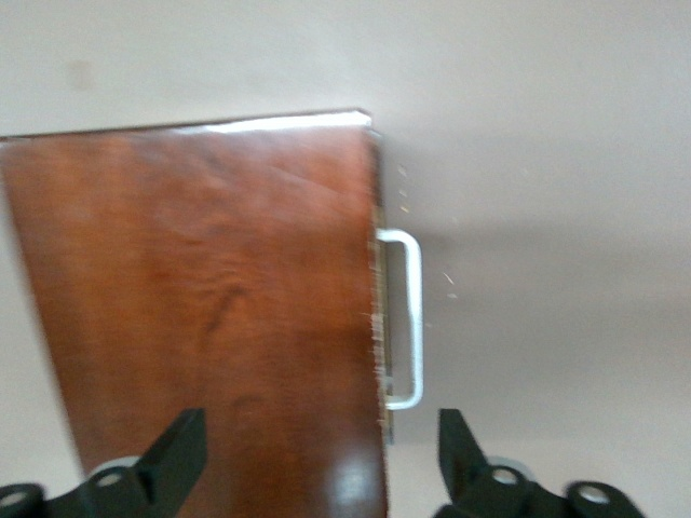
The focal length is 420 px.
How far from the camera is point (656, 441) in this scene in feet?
1.836

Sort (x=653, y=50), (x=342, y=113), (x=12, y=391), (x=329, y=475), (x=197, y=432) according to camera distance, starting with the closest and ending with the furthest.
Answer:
1. (x=197, y=432)
2. (x=342, y=113)
3. (x=329, y=475)
4. (x=653, y=50)
5. (x=12, y=391)

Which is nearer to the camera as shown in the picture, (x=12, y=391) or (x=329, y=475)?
(x=329, y=475)

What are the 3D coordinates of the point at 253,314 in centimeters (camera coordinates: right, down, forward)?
(-7.0, 3.7, 30.7)

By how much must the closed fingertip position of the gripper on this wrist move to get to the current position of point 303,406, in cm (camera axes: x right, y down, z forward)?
(-2.5, 4.9, 16.2)

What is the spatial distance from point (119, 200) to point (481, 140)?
367mm

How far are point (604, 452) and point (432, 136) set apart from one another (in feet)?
1.597

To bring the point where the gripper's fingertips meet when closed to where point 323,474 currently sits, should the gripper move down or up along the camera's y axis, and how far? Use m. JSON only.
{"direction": "down", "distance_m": 0.112}

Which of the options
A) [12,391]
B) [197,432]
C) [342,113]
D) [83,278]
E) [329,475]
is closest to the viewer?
[197,432]

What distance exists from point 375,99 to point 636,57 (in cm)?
27.8

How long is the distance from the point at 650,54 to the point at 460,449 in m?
0.507

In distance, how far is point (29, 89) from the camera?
0.471 metres

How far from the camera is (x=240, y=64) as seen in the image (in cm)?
45.6

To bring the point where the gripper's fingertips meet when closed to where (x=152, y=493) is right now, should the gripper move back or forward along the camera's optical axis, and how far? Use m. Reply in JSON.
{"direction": "back", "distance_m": 0.050}

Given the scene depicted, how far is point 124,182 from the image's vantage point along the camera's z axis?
28.4cm

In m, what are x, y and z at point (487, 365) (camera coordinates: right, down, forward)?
(0.179, 0.131, 0.539)

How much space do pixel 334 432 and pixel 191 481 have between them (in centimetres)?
20.7

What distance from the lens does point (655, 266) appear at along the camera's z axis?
19.48 inches

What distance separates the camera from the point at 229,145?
0.902 feet

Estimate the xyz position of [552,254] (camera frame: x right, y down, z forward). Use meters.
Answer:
(0.242, -0.011, 0.497)

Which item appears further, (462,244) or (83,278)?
(462,244)

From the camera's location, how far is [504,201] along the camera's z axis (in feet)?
1.583

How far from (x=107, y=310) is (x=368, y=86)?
33.9 cm

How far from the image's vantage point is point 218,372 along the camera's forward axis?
32.1cm

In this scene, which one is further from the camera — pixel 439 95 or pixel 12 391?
pixel 12 391

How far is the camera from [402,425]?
568 millimetres

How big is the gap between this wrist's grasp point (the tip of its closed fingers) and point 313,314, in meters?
0.144
